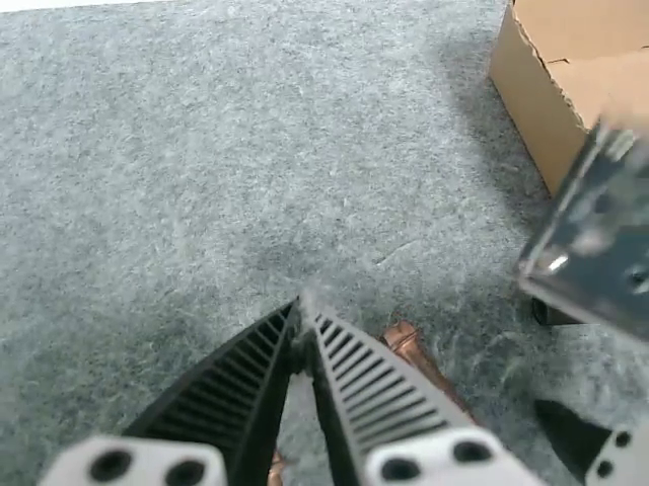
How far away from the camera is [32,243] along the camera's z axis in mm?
248

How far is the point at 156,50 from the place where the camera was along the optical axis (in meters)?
0.322

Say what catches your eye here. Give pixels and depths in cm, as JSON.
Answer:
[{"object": "copper bolt", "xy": [408, 345], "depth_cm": 19.6}]

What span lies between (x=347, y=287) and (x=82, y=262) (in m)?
0.138

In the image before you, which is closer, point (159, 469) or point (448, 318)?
point (159, 469)

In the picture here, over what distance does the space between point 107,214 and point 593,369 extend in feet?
0.828

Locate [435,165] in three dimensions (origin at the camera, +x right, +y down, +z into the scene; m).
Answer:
(0.063, -0.044, 0.260)

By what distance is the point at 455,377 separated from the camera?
0.655 feet

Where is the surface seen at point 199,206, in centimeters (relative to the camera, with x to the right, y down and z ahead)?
(-6.9, -2.0, 25.3)

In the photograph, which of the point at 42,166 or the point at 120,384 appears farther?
the point at 42,166

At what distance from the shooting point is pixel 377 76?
0.299m

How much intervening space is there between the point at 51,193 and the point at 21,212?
1.8 centimetres

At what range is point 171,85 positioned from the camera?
0.997ft

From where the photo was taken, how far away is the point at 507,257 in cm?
22.8

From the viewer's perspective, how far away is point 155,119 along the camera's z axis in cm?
28.9

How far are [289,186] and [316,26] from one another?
5.59 inches

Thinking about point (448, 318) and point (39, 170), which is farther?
point (39, 170)

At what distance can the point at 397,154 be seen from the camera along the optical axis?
0.869 ft
